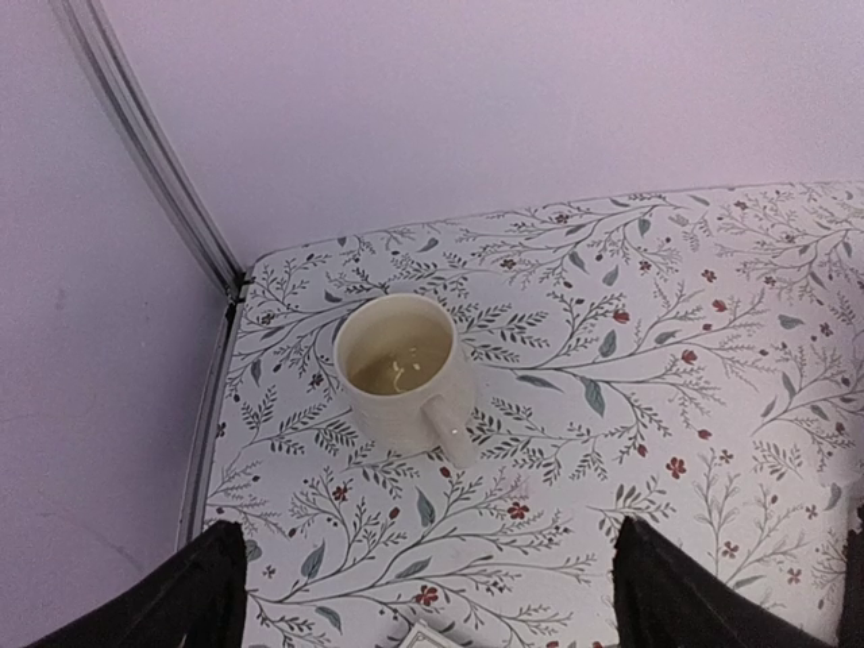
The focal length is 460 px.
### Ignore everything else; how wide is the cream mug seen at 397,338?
8.9 cm, roughly.

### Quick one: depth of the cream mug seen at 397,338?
Somewhere near 37.3 cm.

